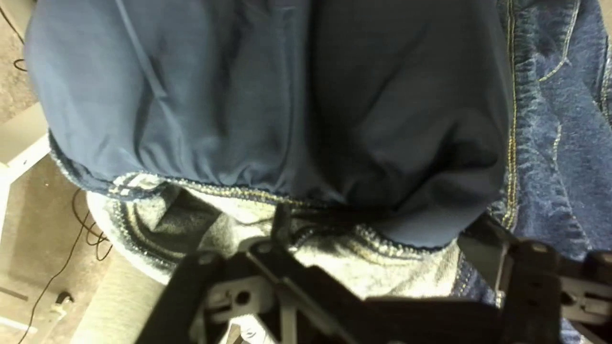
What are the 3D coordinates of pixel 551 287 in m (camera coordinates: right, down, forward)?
(0.063, 0.030, 0.091)

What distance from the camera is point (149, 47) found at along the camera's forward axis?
135 millimetres

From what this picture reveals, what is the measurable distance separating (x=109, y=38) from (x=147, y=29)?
1.5cm

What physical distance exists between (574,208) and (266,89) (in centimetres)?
23.5

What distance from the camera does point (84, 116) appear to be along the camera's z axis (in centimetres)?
14.1

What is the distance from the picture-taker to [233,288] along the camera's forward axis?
0.367ft

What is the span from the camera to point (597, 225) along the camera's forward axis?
0.797ft

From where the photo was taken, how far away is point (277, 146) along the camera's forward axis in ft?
0.47

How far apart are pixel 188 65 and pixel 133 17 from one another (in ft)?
0.09

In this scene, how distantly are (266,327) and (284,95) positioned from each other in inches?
3.39

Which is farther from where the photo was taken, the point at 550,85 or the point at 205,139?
the point at 550,85

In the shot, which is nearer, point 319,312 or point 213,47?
point 319,312

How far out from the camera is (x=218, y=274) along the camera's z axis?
107 mm

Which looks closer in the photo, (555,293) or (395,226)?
(555,293)

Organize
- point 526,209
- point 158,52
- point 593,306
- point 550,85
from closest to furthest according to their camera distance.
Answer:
point 593,306
point 158,52
point 526,209
point 550,85

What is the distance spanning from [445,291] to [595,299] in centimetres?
8.3

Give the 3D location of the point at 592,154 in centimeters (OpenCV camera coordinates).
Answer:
(21.2, -1.4, 26.2)

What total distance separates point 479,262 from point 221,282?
102 millimetres

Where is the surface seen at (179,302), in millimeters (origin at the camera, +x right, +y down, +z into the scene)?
(-34, 34, 92)

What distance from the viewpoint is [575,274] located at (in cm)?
11.2

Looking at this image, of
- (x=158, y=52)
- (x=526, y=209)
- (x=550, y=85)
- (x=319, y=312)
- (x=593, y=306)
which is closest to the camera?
(x=319, y=312)

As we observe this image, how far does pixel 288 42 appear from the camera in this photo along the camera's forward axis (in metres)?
0.14

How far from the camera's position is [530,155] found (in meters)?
0.25
